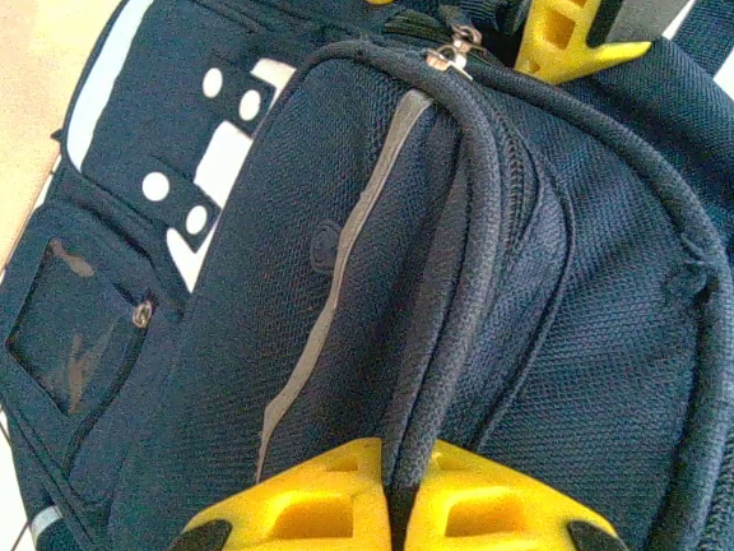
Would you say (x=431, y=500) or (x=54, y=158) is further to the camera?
(x=54, y=158)

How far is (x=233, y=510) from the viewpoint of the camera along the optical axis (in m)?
0.066

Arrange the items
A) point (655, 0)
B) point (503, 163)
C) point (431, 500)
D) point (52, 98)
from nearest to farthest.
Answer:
point (431, 500)
point (503, 163)
point (655, 0)
point (52, 98)

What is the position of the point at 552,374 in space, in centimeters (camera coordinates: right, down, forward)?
(3.6, 1.9, 9.7)

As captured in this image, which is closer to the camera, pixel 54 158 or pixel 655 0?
pixel 655 0

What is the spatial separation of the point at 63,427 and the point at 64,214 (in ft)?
0.405

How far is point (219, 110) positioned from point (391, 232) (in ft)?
0.572

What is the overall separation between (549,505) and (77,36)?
0.506m

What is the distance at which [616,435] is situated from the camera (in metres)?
0.091

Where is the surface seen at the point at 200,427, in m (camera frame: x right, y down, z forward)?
(-0.049, 0.044, 0.147)

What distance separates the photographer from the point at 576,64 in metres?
0.143

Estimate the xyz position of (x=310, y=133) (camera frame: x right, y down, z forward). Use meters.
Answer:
(-0.015, -0.037, 0.132)

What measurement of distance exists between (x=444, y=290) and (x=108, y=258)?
25.5 centimetres

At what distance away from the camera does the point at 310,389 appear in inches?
4.48

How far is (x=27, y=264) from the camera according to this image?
315 mm

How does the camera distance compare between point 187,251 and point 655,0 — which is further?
point 187,251

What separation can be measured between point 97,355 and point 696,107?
0.945 ft

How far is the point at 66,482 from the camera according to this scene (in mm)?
264

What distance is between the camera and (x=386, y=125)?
11.2cm

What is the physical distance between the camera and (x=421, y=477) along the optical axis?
74 mm

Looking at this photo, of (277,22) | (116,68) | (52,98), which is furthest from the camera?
(52,98)

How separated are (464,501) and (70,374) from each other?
0.278 metres

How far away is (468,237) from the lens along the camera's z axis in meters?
0.080
